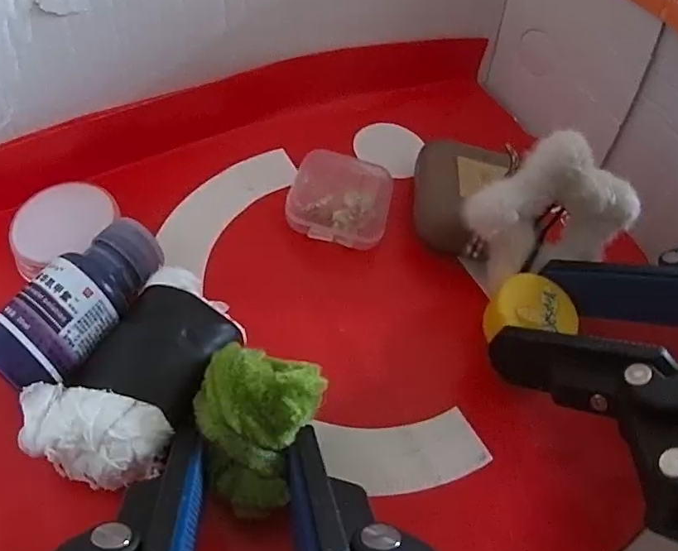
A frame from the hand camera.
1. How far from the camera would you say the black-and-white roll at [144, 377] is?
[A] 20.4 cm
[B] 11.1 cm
B
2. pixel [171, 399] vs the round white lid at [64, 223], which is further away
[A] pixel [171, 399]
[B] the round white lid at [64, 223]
B
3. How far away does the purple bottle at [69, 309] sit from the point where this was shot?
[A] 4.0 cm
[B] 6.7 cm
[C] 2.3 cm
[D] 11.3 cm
D
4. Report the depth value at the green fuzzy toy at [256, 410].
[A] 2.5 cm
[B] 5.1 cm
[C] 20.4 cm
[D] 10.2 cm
D
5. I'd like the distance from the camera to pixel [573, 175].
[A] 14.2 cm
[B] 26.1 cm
A
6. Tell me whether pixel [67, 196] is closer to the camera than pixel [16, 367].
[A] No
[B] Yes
A
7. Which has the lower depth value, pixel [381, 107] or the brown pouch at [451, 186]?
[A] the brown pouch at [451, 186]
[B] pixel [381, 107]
A
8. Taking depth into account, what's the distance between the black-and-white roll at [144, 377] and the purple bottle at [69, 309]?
2.7 cm.
